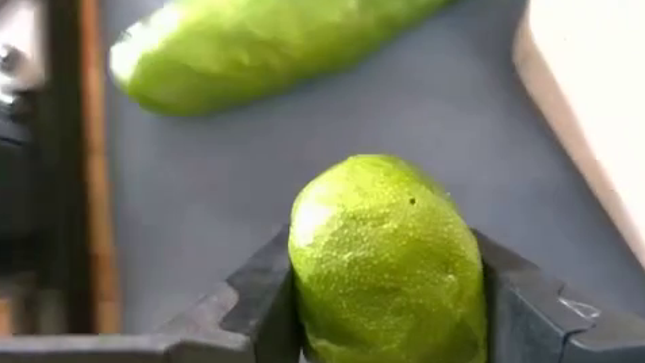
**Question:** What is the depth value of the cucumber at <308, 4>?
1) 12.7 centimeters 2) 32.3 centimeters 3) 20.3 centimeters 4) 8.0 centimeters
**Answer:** 1)

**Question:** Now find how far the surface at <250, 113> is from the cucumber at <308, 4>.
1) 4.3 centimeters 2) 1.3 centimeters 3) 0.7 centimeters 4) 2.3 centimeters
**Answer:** 1)

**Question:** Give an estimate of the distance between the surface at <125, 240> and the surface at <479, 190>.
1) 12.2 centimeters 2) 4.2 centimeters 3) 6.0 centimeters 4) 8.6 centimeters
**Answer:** 1)

